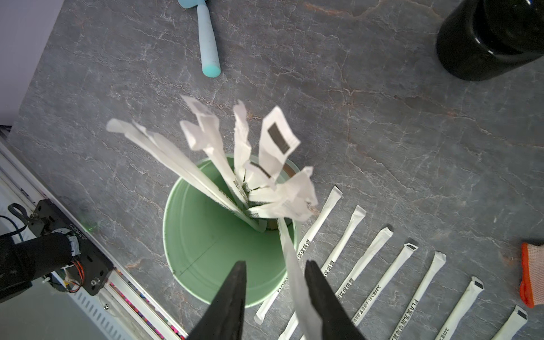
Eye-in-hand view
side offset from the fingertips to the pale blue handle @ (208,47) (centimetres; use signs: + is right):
-10
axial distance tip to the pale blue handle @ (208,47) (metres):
0.25
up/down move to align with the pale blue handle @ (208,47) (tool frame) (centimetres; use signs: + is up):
11
